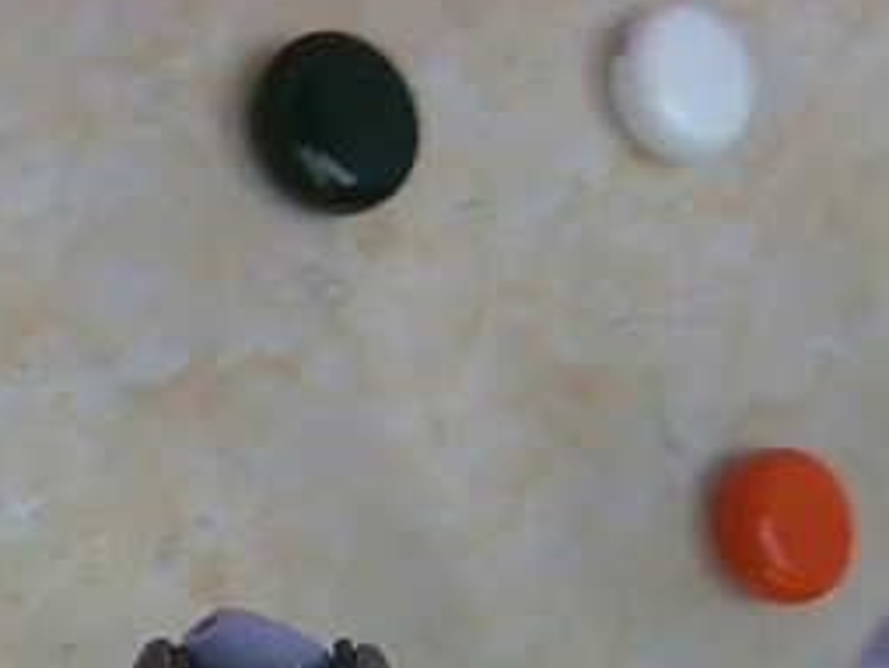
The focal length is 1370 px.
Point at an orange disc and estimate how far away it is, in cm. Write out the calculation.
Position in the image: (778, 505)
Edges: (782, 449), (782, 599)
Apparent size = 599 - 449 = 150 px
True size ≈ 4.6 cm
Depth = focal length · true size / apparent size = 1370 · 4.6 / 150 = 42.0 cm
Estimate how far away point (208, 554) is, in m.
0.349
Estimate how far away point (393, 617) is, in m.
0.371
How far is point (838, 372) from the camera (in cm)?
46.1
